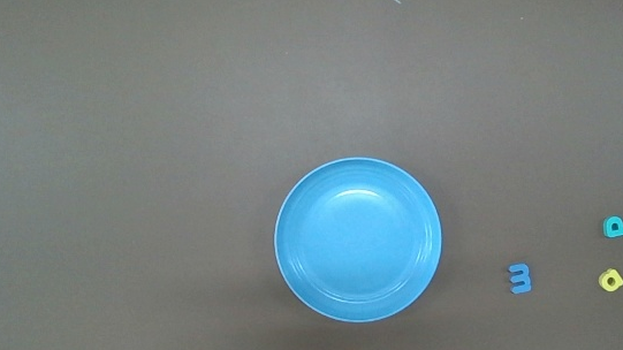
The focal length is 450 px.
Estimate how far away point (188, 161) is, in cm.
54.8
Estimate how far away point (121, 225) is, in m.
0.554
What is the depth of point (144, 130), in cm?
54.4
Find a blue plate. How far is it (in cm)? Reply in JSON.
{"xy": [358, 240], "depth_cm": 55.2}
